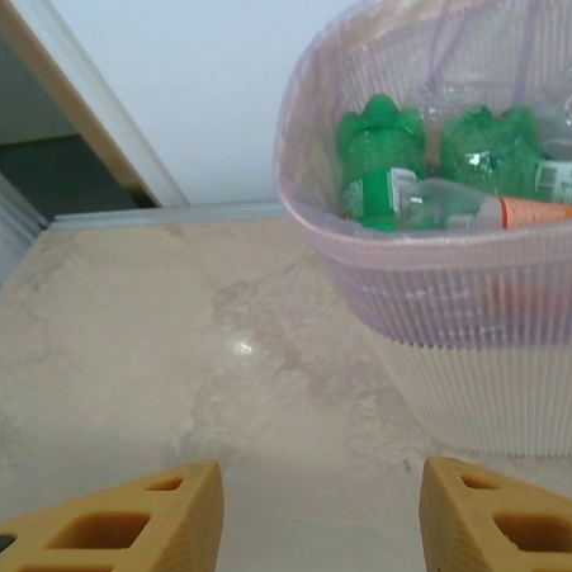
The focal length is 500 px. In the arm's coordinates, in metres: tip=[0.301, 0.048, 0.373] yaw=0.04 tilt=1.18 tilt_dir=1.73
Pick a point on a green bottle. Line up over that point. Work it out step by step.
Green bottle: at (379, 140)
Spot straight below the gripper: below the picture
Gap right in the picture ≈ 0.009 m
Gap up in the picture ≈ 0.259 m
Picture right, in the arm's axes = (cos(yaw), sin(yaw)) = (cos(0.04), sin(0.04)) = (0.999, 0.040)
Picture up, in the arm's axes = (-sin(yaw), cos(yaw)) = (-0.040, 0.999)
Move = gap right × picture right + gap up × picture up = 0.009 × (0.999, 0.040) + 0.259 × (-0.040, 0.999) = (-0.001, 0.259) m
Goal = tip + move = (0.301, 0.048) + (-0.001, 0.259) = (0.300, 0.307) m
Length of the move = √((-0.001)² + 0.259²) = 0.259 m
Lined up before the move (within 0.02 m)? 0.259 ≥ 0.02, so no
